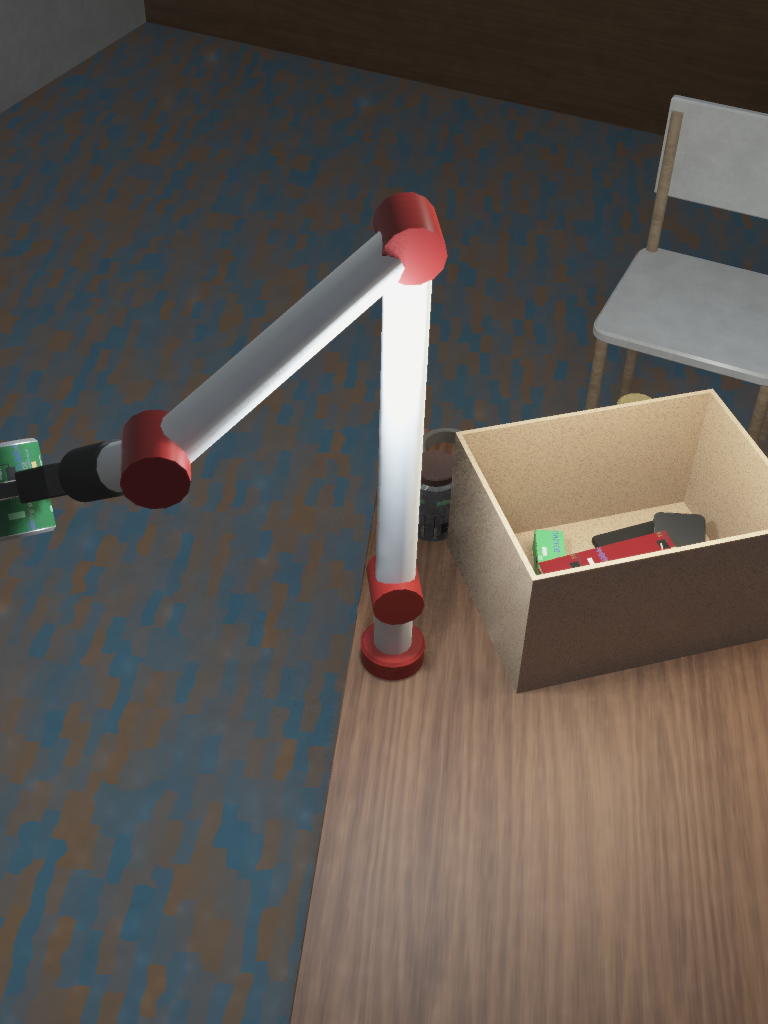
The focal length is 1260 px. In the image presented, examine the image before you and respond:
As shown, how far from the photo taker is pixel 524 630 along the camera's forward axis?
1.631 m

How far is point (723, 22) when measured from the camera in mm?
4260

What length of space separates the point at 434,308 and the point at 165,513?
1134mm

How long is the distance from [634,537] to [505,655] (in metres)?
0.332

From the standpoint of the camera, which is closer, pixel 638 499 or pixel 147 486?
pixel 147 486

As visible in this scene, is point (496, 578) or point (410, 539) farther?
point (496, 578)

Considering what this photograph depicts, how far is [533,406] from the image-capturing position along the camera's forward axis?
133.97 inches

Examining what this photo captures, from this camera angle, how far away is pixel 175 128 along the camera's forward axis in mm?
4556

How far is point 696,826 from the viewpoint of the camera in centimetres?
156.5

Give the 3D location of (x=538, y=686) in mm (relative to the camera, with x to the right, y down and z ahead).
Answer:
(210, 237, 1717)

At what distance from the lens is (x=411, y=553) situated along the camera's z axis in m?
1.593

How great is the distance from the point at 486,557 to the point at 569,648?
0.555ft

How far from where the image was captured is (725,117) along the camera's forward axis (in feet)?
9.336

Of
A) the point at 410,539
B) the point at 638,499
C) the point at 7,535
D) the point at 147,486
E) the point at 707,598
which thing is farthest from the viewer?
the point at 638,499

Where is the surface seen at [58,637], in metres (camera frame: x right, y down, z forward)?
(-0.712, 0.274, 2.763)

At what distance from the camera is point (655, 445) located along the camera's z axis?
1.898 meters

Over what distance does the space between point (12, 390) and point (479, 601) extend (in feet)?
6.607

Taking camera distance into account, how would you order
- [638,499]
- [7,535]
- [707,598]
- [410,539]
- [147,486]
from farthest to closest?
[638,499] > [707,598] > [410,539] > [7,535] > [147,486]

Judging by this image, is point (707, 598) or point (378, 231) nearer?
point (378, 231)

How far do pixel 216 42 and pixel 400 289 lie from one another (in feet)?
13.807

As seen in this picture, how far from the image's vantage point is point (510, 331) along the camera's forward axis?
3660mm

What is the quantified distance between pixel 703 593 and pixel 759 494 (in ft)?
0.621

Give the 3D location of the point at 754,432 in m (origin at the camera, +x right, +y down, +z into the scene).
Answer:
(0.838, -0.180, 2.857)
